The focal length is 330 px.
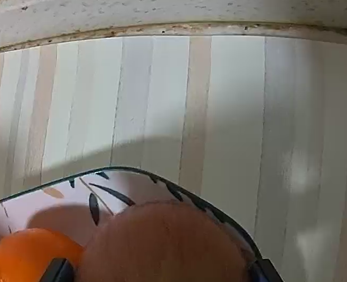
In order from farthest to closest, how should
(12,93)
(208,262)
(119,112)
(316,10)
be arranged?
(12,93) → (119,112) → (316,10) → (208,262)

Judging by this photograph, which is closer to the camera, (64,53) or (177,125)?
(177,125)

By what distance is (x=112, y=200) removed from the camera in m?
0.146

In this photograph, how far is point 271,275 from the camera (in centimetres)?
9.2

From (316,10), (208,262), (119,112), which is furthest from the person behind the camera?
(119,112)

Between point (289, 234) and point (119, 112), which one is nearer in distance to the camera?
point (289, 234)

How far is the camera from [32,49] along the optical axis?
194 millimetres

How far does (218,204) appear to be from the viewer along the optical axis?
0.507 ft

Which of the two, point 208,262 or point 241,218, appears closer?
point 208,262

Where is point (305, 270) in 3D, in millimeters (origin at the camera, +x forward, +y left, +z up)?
(140, -64, -60)

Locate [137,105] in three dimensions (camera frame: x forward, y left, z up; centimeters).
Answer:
(17.2, 1.8, 1.9)

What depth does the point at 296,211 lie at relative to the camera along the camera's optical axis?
146 millimetres

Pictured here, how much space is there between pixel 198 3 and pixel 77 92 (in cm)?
8.4

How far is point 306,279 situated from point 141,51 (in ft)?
0.478

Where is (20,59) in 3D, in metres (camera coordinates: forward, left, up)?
(0.196, 0.100, 0.057)

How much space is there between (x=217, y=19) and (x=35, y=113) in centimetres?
11.8

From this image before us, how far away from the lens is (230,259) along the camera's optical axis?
0.094m

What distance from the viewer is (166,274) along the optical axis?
83mm

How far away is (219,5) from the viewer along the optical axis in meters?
0.150

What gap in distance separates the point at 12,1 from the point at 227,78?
12.3cm

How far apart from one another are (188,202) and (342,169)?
78 mm

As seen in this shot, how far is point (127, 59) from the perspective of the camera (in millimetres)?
177

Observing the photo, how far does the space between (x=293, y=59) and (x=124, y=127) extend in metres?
0.095
